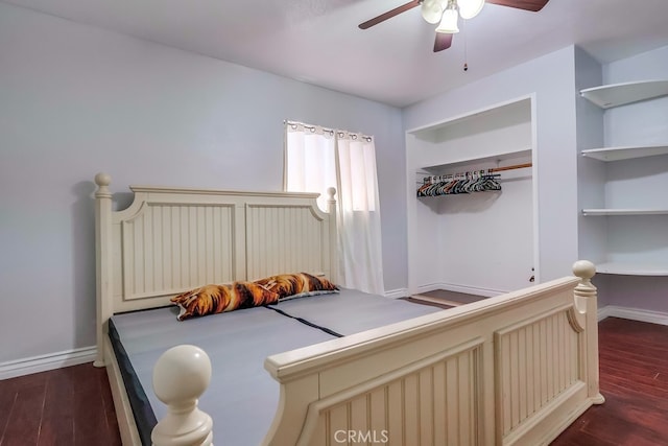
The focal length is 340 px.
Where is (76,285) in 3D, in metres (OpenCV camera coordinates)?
(-1.77, 0.43, 2.31)

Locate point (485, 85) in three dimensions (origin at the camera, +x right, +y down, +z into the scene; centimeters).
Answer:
(154, -140, 342)

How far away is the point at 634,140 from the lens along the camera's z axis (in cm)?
304

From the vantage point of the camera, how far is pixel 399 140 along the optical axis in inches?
168

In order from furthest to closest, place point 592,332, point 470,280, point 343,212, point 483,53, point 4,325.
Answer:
point 470,280
point 343,212
point 483,53
point 4,325
point 592,332

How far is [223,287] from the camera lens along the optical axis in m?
2.31

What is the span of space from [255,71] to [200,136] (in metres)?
0.82

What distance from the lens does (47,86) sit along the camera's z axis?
222 centimetres

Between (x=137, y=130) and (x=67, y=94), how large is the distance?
45cm

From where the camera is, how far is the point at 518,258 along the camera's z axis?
12.4 feet

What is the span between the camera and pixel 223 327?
188 cm

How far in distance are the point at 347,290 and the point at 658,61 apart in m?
3.30

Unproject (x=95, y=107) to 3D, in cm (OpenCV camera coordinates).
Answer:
(-168, -82, 237)

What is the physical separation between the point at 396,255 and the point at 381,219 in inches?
19.5

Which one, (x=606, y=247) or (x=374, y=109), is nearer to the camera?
(x=606, y=247)

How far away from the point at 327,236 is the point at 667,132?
3.06 meters

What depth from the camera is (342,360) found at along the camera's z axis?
0.78 m

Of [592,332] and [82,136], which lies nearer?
[592,332]

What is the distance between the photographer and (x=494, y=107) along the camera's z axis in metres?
3.33

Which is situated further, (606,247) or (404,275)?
(404,275)

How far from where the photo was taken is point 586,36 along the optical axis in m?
2.63

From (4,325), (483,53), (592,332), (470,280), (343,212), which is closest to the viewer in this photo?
(592,332)

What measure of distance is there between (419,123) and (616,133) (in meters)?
1.90
